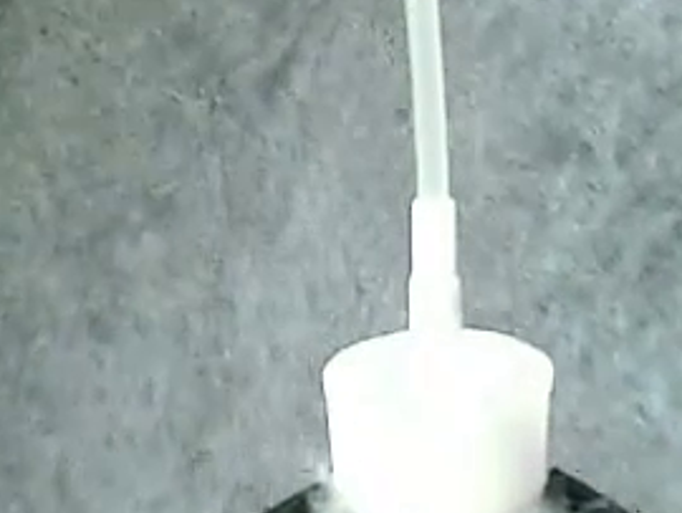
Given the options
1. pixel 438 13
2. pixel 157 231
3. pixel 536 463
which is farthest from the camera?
pixel 157 231

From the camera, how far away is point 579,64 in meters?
0.227

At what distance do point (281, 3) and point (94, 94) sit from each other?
0.049 m

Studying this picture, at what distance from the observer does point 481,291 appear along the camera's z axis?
0.792 ft

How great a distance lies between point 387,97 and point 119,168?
6.5 centimetres

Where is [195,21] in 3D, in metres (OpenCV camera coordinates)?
(-0.031, -0.050, 0.250)

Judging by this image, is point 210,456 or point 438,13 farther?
point 210,456

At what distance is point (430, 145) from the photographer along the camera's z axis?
0.773ft

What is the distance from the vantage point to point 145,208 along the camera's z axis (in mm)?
262

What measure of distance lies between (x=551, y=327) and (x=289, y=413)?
64 millimetres

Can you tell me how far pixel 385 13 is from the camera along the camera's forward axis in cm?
23.8

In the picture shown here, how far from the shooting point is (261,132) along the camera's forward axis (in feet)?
0.821

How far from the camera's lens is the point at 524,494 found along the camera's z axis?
121mm

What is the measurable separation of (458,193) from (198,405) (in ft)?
0.263

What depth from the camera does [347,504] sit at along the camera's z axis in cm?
12.3

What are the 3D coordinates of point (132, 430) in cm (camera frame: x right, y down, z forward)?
(-5.0, 4.2, 27.3)

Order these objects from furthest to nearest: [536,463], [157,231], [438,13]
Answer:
[157,231] → [438,13] → [536,463]

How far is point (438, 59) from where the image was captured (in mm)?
233

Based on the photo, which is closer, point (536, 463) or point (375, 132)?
point (536, 463)

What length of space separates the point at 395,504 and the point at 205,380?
0.500ft

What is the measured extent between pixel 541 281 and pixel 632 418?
35 millimetres

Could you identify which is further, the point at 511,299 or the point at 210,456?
the point at 210,456

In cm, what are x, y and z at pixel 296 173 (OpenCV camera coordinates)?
(-0.9, -1.8, 24.9)
